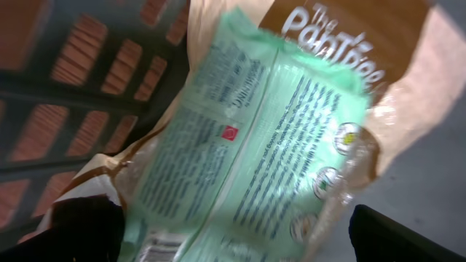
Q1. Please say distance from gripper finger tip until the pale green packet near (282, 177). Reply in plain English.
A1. Roughly 2.6 cm.

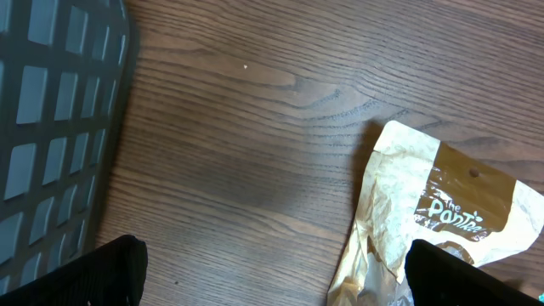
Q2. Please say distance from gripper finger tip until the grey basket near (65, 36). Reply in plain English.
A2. Roughly 14.1 cm.

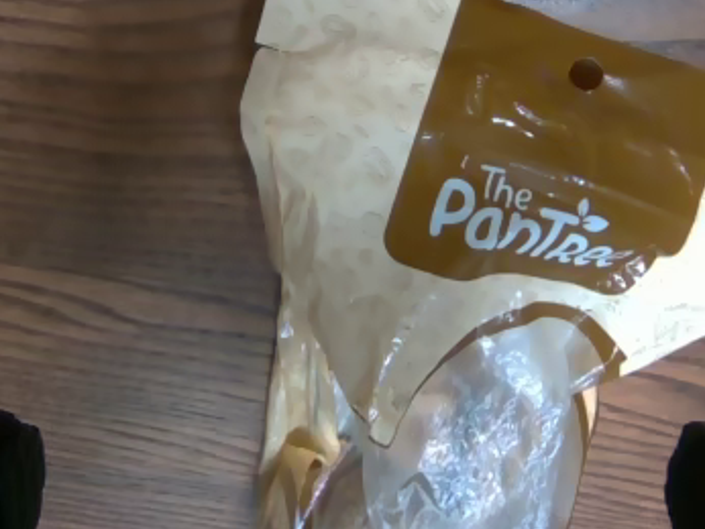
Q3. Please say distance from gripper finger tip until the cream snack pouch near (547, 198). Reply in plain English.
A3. Roughly 7.8 cm.

